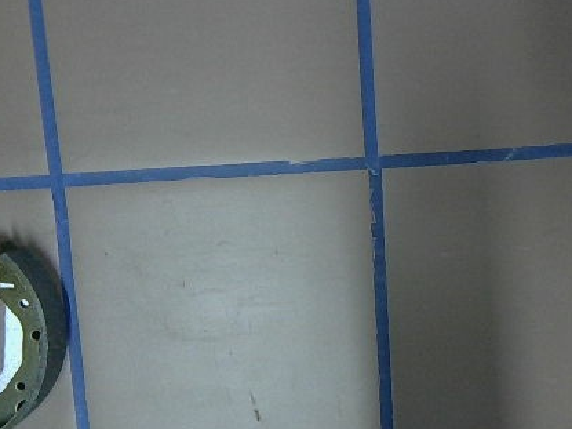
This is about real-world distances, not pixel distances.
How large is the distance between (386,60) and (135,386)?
0.317 metres

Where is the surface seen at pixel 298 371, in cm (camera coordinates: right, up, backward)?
(1.0, -12.4, -50.7)

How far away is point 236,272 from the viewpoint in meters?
0.498

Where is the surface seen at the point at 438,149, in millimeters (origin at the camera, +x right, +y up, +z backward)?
(114, 48, -473)

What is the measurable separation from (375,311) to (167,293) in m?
0.161

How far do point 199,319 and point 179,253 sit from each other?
54mm

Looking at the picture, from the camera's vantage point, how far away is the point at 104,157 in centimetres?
49.2

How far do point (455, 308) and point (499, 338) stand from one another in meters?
0.044

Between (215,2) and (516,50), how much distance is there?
218 millimetres

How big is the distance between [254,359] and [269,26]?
0.251 m

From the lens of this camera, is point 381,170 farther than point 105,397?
No

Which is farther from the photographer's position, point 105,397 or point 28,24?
point 105,397

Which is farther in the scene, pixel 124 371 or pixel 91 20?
pixel 124 371

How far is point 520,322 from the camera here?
1.605ft

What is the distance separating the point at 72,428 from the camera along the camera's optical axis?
0.529 meters

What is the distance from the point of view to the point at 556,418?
0.498m

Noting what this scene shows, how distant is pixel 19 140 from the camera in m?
0.494

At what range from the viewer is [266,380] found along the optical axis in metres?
0.510

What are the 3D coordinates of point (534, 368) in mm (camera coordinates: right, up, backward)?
(197, -123, -494)

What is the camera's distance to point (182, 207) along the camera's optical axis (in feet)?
1.618

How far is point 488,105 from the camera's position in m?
0.465
